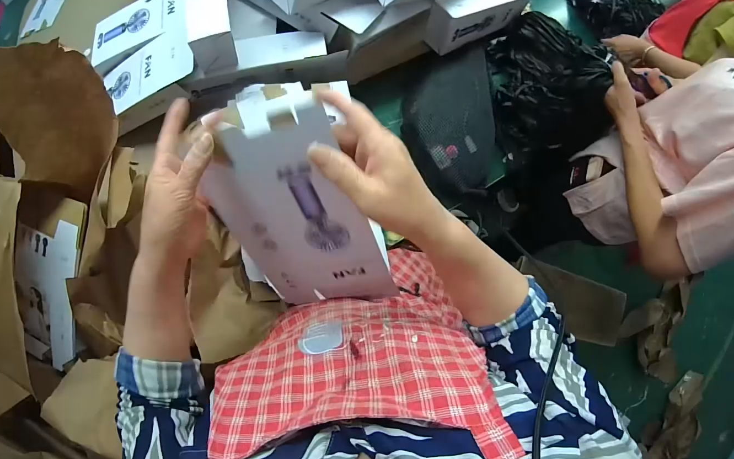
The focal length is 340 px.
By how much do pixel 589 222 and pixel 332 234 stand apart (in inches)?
19.79

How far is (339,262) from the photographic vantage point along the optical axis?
37.4cm

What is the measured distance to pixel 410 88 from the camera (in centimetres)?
57.1

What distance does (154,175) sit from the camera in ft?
0.82

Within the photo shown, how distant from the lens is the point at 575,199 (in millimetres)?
554

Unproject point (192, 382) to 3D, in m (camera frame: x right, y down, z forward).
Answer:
(-0.186, 0.167, 0.303)

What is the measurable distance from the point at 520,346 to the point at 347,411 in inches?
6.79

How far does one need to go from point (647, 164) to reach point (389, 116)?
17.38 inches

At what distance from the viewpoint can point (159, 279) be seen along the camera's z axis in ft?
0.84

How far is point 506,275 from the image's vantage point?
1.008 ft

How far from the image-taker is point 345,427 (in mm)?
213

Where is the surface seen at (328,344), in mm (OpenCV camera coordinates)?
(-36, 108, 306)

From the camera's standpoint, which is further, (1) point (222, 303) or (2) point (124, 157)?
(1) point (222, 303)

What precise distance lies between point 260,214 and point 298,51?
253mm

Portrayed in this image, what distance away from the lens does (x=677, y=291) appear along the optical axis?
1.46 m

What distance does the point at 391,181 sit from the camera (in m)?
0.24

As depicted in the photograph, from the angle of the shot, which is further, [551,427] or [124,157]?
[124,157]

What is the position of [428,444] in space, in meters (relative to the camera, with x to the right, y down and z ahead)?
(0.039, 0.145, 0.193)

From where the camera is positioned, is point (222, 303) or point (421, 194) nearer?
point (421, 194)

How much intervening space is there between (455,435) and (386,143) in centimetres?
21.2

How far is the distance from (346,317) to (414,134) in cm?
31.1

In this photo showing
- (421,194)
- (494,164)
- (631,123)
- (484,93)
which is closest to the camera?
(421,194)

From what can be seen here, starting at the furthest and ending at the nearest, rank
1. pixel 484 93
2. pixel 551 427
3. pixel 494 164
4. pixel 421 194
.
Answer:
pixel 494 164, pixel 484 93, pixel 421 194, pixel 551 427
